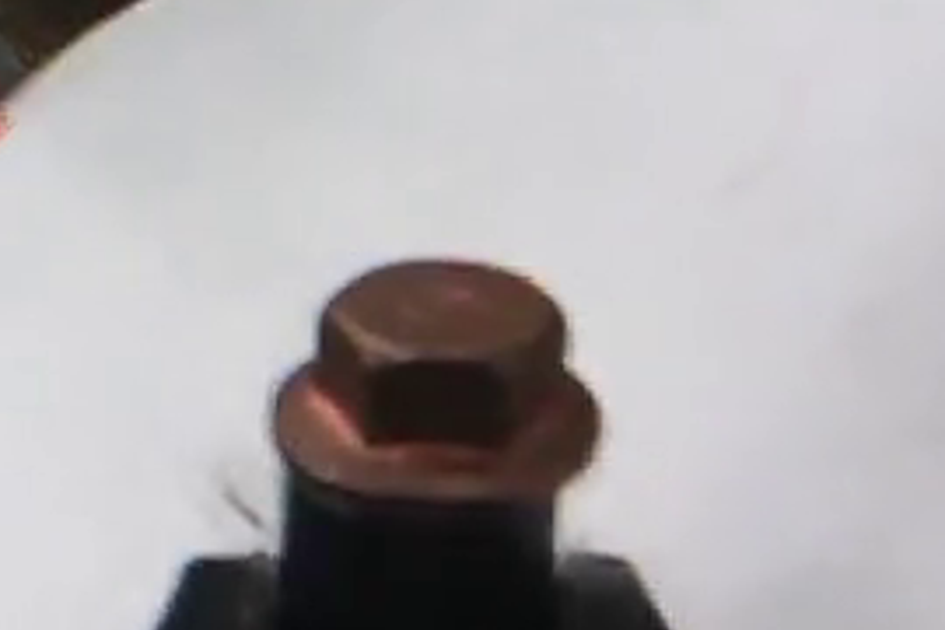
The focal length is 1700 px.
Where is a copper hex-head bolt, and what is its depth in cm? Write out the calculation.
Pixel: (435, 390)
Opposite edges: (292, 381), (575, 381)
Size in pixels = 575 - 292 = 283 px
Real size: about 1.7 cm
Depth = focal length * real size / size in pixels = 1700 * 1.7 / 283 = 10.2 cm
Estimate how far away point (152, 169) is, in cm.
58.1
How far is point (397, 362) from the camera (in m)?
0.097
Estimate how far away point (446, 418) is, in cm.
9.8
